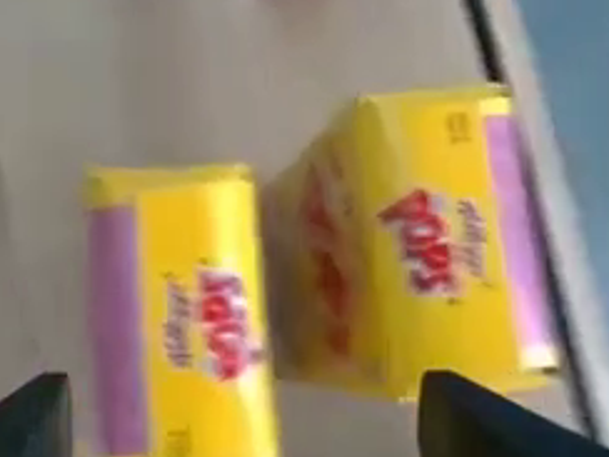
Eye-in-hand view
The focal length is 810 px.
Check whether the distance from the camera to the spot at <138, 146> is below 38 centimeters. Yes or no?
Yes.
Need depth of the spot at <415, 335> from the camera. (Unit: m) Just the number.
0.186
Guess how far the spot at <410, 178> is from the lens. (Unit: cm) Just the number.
18.8
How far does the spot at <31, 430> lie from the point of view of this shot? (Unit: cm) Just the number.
7.9
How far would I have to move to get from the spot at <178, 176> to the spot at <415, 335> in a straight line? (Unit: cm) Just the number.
6.4
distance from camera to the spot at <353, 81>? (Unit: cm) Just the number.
32.0
